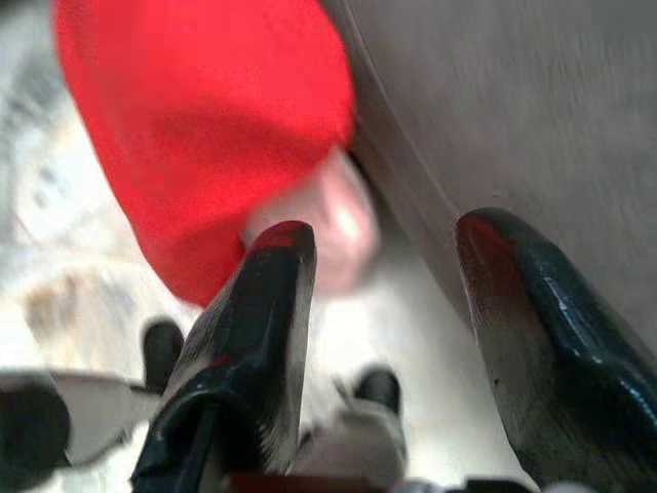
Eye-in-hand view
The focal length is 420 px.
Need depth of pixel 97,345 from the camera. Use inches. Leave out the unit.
26.9
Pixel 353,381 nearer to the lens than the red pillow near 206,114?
no
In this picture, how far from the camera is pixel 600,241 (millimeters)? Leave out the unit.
199
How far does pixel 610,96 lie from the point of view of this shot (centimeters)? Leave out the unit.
20.9
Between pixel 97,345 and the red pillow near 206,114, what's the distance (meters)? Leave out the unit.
0.598
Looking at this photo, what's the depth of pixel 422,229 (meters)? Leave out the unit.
0.309
